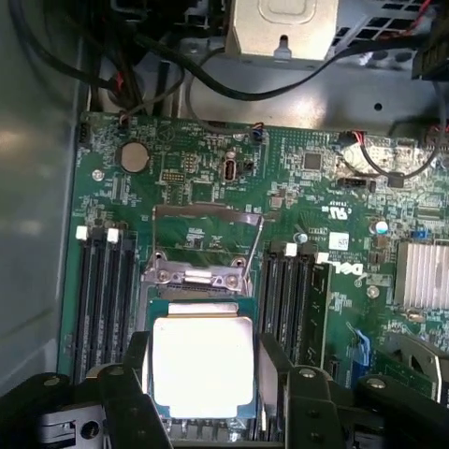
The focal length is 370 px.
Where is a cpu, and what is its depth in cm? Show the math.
Location: (202, 368)
Opposite edges: (202, 303), (204, 418)
Apparent span = sqrt((204 - 202)**2 + (418 - 303)**2) = 115 px
True span ~ 4.2 cm
Distance = focal length * true span / apparent span = 370 * 4.2 / 115 = 13.5 cm
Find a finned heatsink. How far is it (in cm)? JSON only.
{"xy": [435, 275], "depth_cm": 24.1}
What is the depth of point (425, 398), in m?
0.09
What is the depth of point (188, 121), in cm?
25.5
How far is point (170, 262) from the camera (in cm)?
24.8
